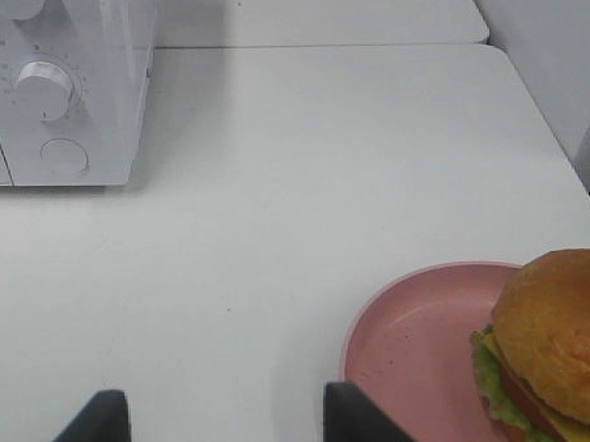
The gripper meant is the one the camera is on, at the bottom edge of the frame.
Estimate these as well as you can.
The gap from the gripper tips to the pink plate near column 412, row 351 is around 32.0cm.
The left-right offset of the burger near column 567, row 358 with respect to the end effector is 17.1cm right.
